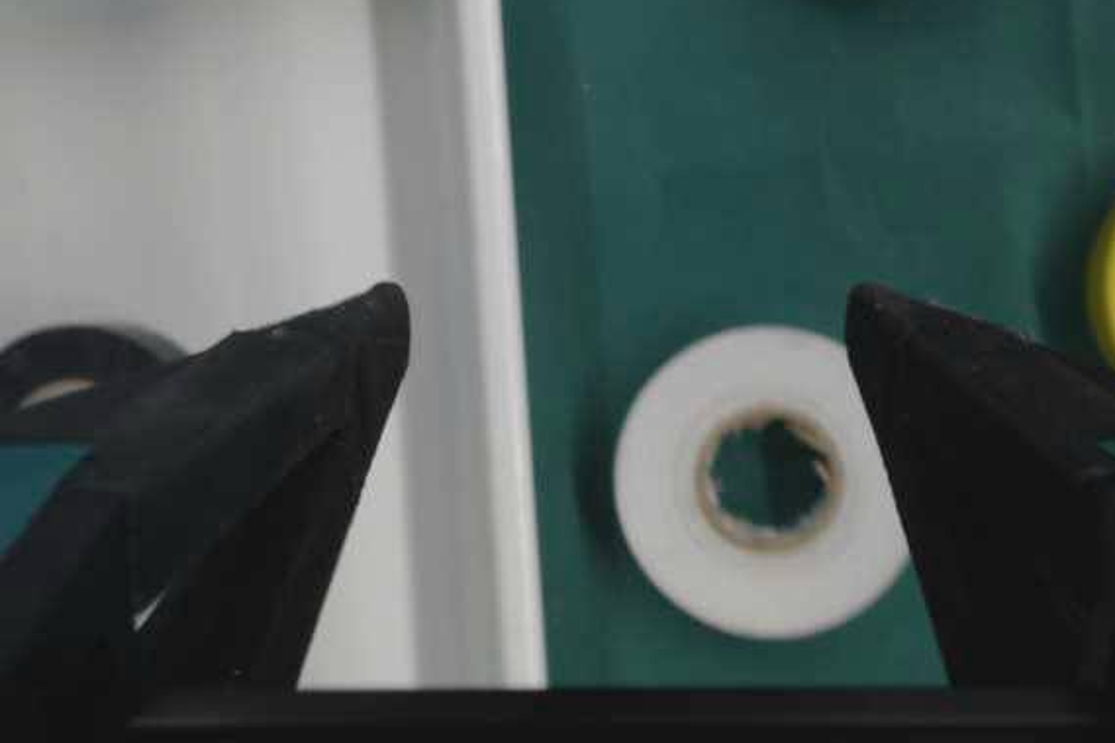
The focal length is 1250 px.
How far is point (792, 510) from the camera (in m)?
0.324
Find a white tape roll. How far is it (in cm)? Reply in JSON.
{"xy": [751, 581], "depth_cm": 30.7}
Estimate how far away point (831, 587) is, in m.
0.305
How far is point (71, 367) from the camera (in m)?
0.320
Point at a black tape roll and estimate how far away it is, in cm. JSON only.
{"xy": [75, 355], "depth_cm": 32.0}
